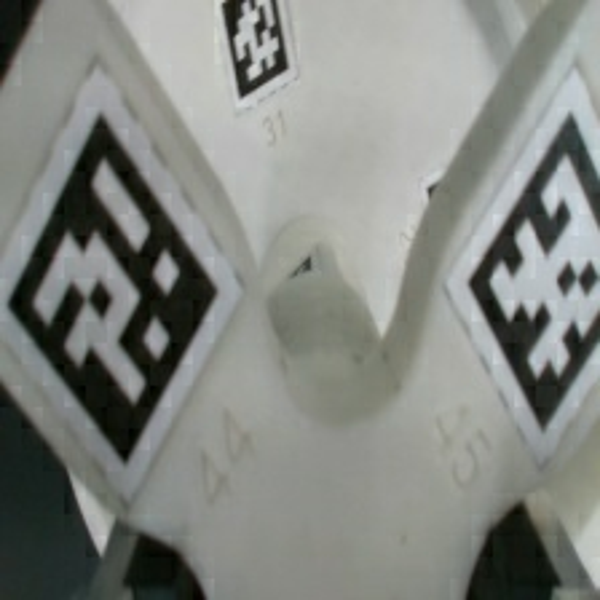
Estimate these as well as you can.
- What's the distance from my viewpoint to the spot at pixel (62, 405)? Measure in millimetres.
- 53 mm
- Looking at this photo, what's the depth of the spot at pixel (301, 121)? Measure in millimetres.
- 164 mm
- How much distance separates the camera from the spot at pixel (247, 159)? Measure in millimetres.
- 166 mm
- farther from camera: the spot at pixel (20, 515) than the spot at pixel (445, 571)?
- yep
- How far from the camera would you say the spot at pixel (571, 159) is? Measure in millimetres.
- 54 mm
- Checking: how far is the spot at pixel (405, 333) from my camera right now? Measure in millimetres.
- 61 mm
